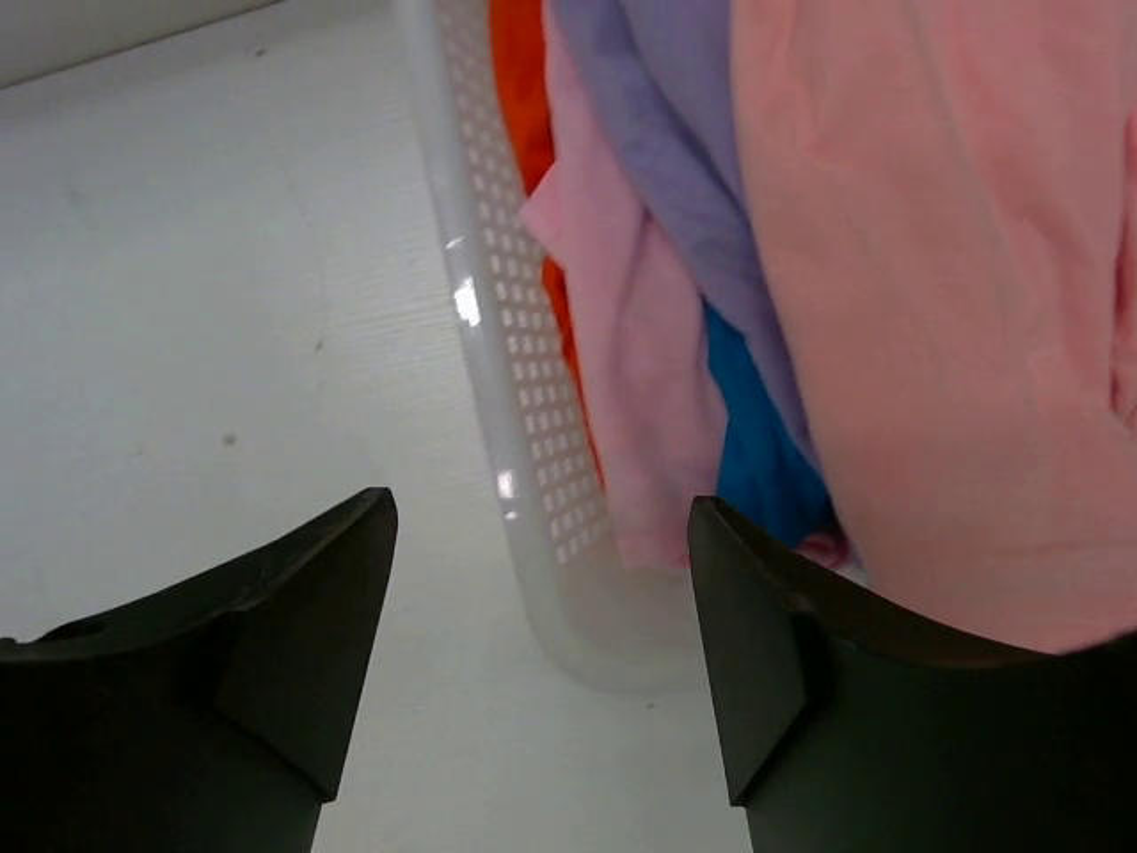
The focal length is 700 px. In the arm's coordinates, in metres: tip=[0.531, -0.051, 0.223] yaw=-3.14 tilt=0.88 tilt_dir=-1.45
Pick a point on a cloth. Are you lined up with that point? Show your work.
Cloth: at (652, 398)
Where the gripper would land if lowered straight down: (599, 474)
Gap right in the picture ≈ 0.021 m
Gap up in the picture ≈ 0.030 m
Picture right, in the arm's axes = (cos(yaw), sin(yaw)) = (cos(-3.14), sin(-3.14)) = (-1.000, -0.002)
Picture up, in the arm's axes = (-sin(yaw), cos(yaw)) = (0.002, -1.000)
Move = gap right × picture right + gap up × picture up = 0.021 × (-1.000, -0.002) + 0.030 × (0.002, -1.000) = (-0.021, -0.030) m
Goal = tip + move = (0.531, -0.051) + (-0.021, -0.030) = (0.510, -0.081) m
Distance to move = √((-0.021)² + (-0.030)²) = 0.037 m
Lined up (within 0.02 m)? 0.037 ≥ 0.02, so no
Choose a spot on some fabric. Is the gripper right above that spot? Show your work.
Fabric: at (937, 150)
Where the gripper would land if lowered straight down: (599, 474)
Gap right in the picture ≈ 0.109 m
Gap up in the picture ≈ 0.106 m
Picture right, in the arm's axes = (cos(yaw), sin(yaw)) = (cos(-3.14), sin(-3.14)) = (-1.000, -0.002)
Picture up, in the arm's axes = (-sin(yaw), cos(yaw)) = (0.002, -1.000)
Move = gap right × picture right + gap up × picture up = 0.109 × (-1.000, -0.002) + 0.106 × (0.002, -1.000) = (-0.109, -0.106) m
Goal = tip + move = (0.531, -0.051) + (-0.109, -0.106) = (0.422, -0.157) m
Distance to move = √((-0.109)² + (-0.106)²) = 0.152 m
Lined up (within 0.02 m)? 0.152 ≥ 0.02, so no
